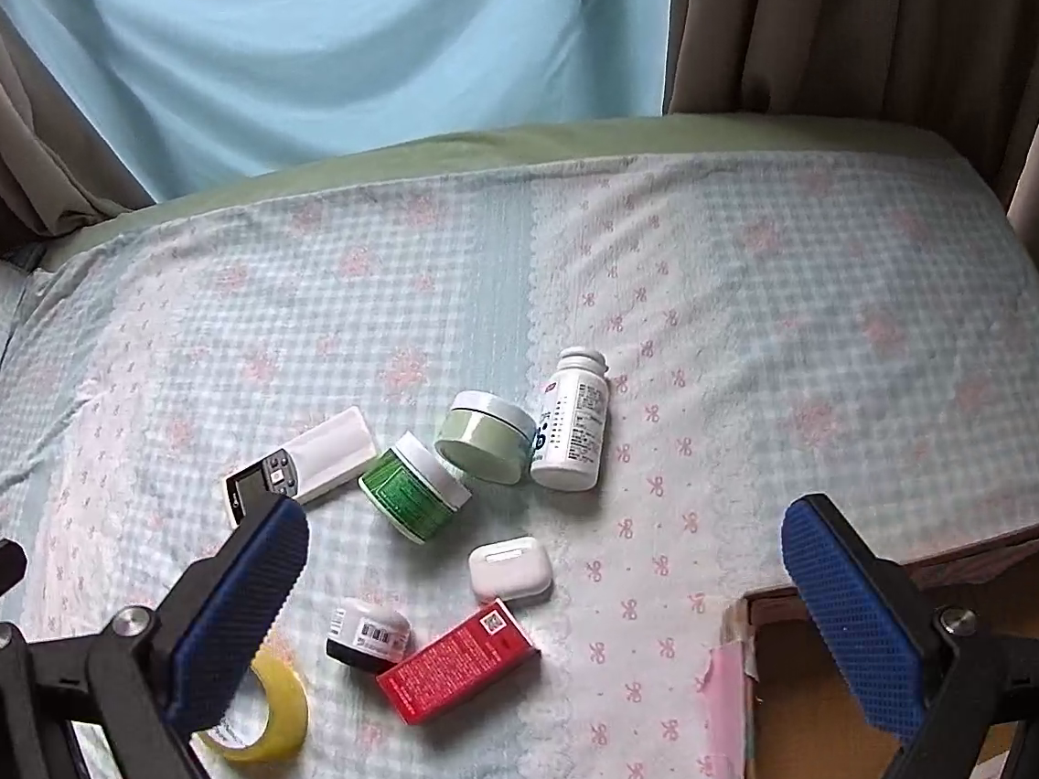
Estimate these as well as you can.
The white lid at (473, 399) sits 408 millimeters from the camera.
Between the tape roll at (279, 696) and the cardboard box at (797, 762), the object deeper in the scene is the tape roll.
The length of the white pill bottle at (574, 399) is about 114 millimeters.
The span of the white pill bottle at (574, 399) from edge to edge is 48 millimeters.
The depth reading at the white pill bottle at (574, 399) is 415 millimeters.
